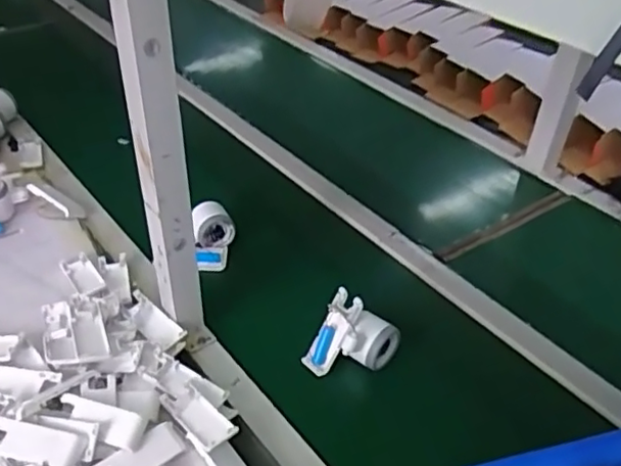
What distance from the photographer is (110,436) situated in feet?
2.037

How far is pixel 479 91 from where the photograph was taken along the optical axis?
1307 millimetres

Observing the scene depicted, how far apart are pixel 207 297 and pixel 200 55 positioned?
96.5 centimetres

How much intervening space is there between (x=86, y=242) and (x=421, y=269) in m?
0.496

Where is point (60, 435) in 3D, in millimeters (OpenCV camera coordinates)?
(-251, 203, 608)

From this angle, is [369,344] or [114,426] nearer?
[114,426]

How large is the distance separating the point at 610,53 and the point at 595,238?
0.810 m

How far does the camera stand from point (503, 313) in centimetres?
89.3

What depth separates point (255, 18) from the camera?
5.202ft

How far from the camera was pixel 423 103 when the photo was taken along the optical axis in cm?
132.6

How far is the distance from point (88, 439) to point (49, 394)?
88 millimetres

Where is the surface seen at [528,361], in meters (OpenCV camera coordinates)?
(0.274, 0.164, 0.824)

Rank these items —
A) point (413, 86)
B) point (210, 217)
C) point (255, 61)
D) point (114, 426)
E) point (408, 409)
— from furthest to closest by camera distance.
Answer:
point (255, 61) → point (413, 86) → point (210, 217) → point (408, 409) → point (114, 426)

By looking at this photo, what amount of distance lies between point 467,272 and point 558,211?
21.0 cm

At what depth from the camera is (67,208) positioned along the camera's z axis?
0.966 m

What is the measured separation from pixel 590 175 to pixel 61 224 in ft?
2.874

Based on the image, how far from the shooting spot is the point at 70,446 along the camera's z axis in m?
0.605

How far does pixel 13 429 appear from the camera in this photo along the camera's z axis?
2.015 ft

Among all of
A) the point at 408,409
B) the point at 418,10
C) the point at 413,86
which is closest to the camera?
the point at 408,409

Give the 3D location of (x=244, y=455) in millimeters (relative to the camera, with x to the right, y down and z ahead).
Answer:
(-68, 229, 636)

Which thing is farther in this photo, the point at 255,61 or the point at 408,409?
the point at 255,61

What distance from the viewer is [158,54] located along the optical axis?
0.588m

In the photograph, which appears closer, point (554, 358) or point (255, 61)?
point (554, 358)
